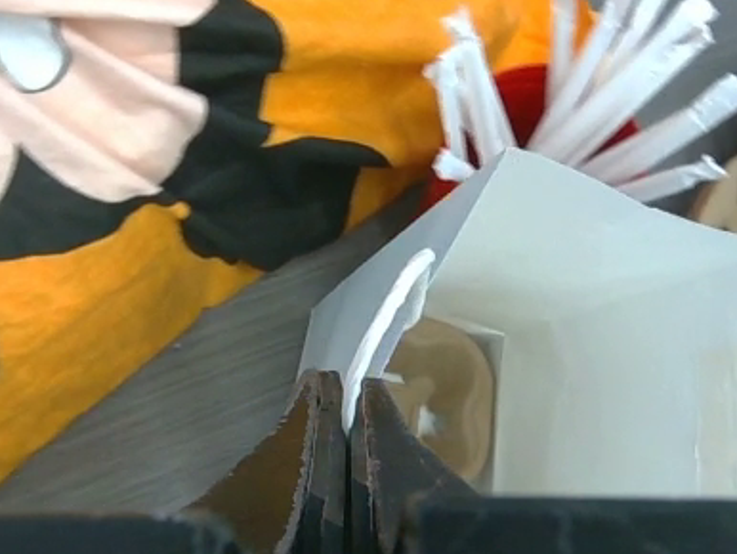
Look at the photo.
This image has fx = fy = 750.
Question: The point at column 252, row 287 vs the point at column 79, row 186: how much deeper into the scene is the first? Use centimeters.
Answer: 16.1

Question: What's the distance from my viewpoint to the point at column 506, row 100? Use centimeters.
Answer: 42.2

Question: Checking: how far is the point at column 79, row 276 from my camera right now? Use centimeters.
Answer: 37.1

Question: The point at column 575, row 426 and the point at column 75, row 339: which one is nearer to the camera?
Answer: point at column 575, row 426

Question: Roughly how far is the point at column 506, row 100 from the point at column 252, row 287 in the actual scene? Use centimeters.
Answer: 20.8

